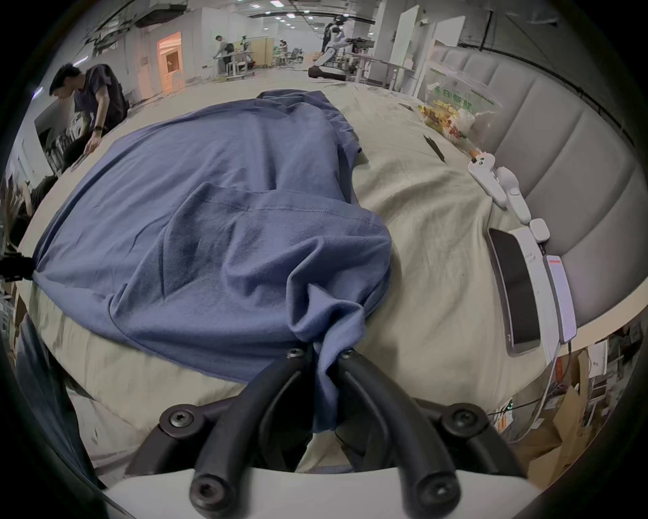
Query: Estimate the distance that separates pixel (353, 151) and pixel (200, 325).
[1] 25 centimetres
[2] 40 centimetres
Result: 1
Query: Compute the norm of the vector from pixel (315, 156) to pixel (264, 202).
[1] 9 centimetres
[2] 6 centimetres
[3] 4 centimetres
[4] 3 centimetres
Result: 1
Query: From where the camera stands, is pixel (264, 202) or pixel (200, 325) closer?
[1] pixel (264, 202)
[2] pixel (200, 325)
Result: 2
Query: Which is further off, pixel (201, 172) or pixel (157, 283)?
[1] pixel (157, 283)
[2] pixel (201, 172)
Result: 2
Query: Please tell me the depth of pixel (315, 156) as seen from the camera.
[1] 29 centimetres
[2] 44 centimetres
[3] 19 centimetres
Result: 3
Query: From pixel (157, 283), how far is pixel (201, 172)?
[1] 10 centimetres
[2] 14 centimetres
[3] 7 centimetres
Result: 2
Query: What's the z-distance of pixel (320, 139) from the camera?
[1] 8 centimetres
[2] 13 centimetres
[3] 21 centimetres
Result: 3
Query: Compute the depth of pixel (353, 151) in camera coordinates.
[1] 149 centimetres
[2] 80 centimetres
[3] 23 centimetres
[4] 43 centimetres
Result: 3
